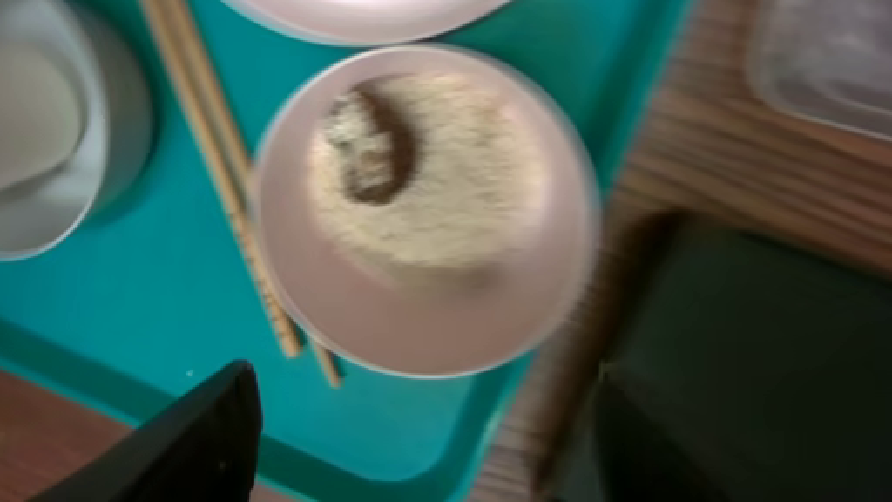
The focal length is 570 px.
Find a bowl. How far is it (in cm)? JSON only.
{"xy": [412, 335], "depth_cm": 22.8}
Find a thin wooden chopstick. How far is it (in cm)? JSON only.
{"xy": [194, 81], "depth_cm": 24.5}
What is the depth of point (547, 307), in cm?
20.9
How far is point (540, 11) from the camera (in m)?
0.217
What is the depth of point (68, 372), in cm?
29.1
